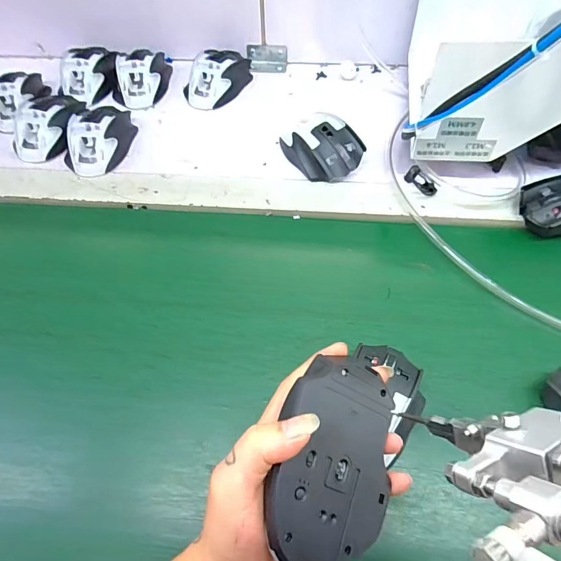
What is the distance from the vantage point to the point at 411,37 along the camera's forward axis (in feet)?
1.791

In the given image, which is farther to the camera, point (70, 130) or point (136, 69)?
point (136, 69)

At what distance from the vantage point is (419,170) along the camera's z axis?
45.5 cm

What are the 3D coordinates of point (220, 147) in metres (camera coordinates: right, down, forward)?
(-0.077, -0.167, 0.511)

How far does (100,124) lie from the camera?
49.0 centimetres

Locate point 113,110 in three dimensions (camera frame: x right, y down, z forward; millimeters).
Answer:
(-220, -222, 533)

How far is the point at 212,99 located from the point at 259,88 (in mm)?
74

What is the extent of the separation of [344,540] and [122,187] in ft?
1.426

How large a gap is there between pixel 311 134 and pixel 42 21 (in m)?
0.451

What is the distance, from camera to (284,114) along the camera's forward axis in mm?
548

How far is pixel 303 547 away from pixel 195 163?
43.2 centimetres

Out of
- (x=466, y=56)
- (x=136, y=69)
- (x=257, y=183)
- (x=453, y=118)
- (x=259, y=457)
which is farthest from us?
(x=136, y=69)

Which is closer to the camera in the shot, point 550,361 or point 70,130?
point 550,361

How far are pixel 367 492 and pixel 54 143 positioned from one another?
1.741ft

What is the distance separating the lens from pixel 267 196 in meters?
0.462

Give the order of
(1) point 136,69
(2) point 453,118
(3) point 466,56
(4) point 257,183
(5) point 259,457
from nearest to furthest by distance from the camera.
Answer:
(5) point 259,457
(3) point 466,56
(2) point 453,118
(4) point 257,183
(1) point 136,69

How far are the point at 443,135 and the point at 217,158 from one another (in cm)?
26.0

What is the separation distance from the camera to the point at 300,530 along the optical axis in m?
0.189

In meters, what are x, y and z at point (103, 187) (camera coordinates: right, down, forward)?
(-0.211, -0.110, 0.475)

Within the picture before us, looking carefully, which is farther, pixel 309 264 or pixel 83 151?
pixel 83 151

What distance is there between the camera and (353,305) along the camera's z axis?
38.7 cm

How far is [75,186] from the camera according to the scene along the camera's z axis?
480mm

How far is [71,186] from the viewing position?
1.570ft
